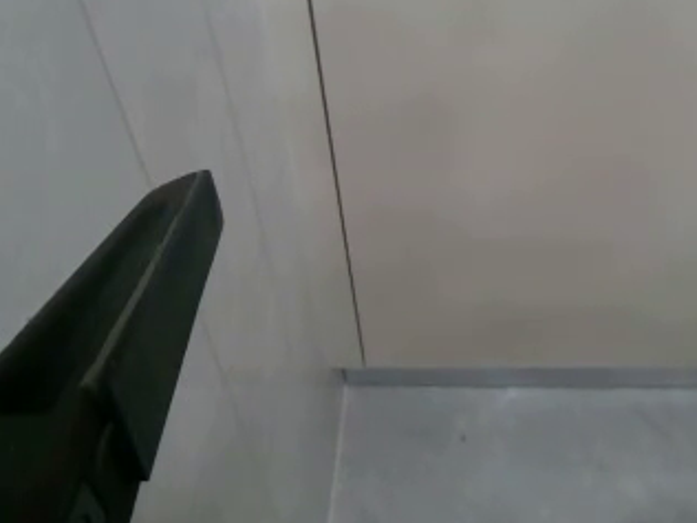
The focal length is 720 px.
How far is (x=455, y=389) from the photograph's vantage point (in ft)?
2.791

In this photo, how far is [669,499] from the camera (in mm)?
735

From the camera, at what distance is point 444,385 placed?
2.800ft

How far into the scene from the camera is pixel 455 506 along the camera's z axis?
2.482 ft

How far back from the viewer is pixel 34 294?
0.241 meters

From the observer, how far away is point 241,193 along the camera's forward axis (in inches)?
18.38
